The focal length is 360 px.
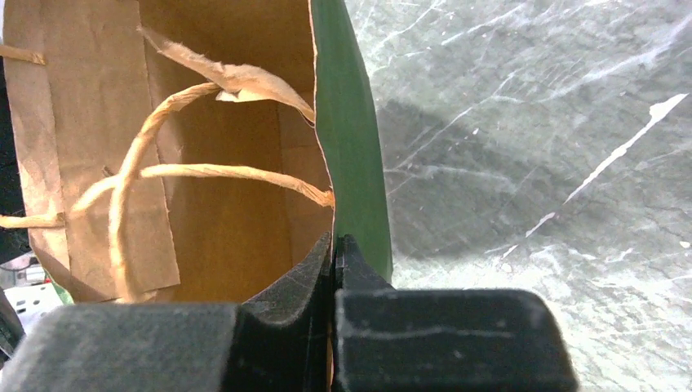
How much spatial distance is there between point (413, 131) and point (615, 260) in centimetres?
21.7

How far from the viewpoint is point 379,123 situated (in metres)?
0.423

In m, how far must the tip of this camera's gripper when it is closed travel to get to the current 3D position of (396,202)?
0.264

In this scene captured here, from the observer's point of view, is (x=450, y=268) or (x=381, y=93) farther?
(x=381, y=93)

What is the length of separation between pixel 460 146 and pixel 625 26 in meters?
0.151

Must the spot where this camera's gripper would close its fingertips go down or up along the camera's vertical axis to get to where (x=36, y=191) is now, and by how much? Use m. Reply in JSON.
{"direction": "up", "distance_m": 0.020}

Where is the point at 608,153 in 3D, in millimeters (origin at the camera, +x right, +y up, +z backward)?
(190, 31, -261)

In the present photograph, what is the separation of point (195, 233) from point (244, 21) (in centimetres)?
13.4

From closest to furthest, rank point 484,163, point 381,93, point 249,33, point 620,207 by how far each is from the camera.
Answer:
point 249,33
point 620,207
point 484,163
point 381,93

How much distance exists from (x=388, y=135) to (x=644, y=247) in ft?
0.842

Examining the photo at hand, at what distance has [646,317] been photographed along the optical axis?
245 millimetres

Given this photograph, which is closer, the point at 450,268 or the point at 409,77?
the point at 450,268

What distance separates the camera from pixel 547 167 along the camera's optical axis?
291 millimetres

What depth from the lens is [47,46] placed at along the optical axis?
0.546 feet

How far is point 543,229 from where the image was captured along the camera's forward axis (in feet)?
0.963

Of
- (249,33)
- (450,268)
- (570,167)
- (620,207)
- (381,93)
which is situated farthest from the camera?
(381,93)

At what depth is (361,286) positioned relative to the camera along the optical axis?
0.086 m

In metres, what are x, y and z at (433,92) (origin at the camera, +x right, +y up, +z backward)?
(0.085, 0.106, -0.370)

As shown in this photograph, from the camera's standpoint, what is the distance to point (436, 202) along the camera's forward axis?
36.9 centimetres

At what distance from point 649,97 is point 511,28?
12.4 centimetres

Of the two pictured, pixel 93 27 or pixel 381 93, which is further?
pixel 381 93

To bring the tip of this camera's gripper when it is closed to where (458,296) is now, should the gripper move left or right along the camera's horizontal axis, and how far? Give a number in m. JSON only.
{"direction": "right", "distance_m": 0.016}

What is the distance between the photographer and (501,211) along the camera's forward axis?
0.319 m

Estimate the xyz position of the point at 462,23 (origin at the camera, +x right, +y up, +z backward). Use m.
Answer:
(0.108, 0.168, -0.345)

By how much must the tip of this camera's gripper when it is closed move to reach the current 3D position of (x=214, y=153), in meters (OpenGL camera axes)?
(-0.085, 0.045, -0.082)

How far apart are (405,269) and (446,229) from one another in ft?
0.238

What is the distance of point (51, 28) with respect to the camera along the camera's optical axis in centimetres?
16.6
